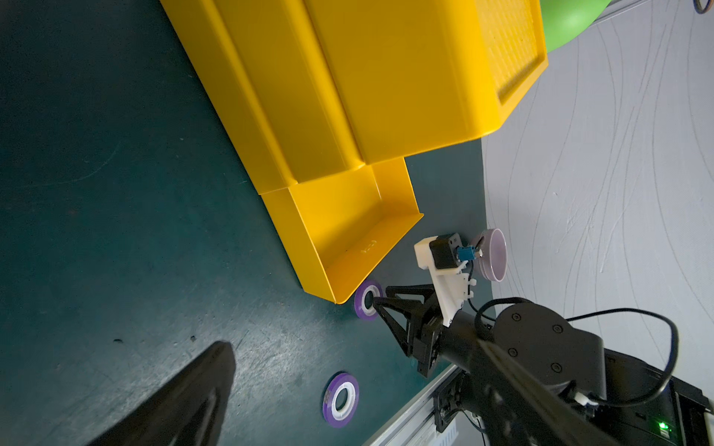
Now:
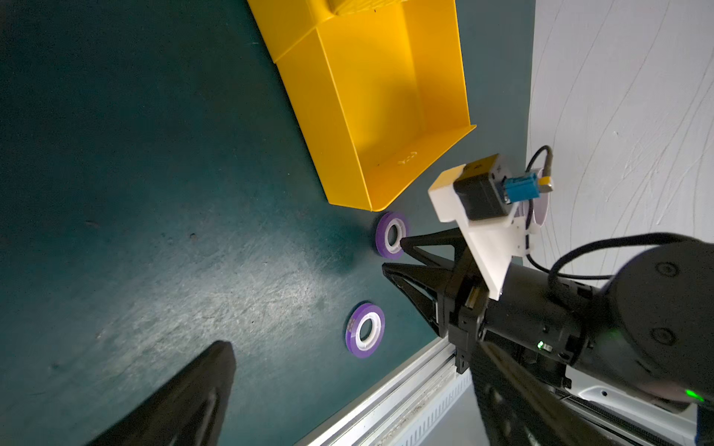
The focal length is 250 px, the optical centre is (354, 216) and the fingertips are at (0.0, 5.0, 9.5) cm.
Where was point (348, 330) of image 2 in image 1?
[325, 402]
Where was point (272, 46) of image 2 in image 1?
[257, 185]
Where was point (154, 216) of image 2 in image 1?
[164, 327]
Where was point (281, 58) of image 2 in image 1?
[264, 194]
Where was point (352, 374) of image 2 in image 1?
[330, 443]
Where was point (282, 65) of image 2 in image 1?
[265, 198]
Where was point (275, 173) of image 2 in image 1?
[259, 275]
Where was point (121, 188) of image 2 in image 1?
[141, 309]
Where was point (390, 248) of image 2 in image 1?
[366, 311]
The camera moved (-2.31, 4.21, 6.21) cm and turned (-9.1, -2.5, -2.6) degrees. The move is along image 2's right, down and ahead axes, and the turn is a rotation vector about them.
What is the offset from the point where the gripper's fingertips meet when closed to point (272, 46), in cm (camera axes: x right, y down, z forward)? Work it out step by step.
In image 1: (257, 185)
Lens distortion: small, but non-square pixels can throw off triangulation
Estimated depth ~ 17.4 cm
Right of the camera ~ -5.8 cm
Down from the camera ~ -11.1 cm
From the fingertips = (right, down, depth) - fingertips = (-5.8, -11.1, 17.4) - (0.0, 5.0, 9.5) = (-5.8, -16.1, 7.9) cm
Between the fingers? no
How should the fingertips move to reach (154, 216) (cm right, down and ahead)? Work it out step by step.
In image 1: (164, 327)
Lens distortion: small, but non-square pixels can throw off triangulation
Estimated depth ~ 15.0 cm
Right of the camera = (x - centre x) * depth / focal length = (154 - 354) * 15.0 / 250 = -12.0 cm
Down from the camera = (y - centre y) * depth / focal length = (216 - 216) * 15.0 / 250 = 0.0 cm
From the fingertips = (right, down, depth) - fingertips = (-12.0, 0.0, 15.0) - (0.0, 5.0, 9.5) = (-12.0, -5.0, 5.5) cm
Between the fingers? no
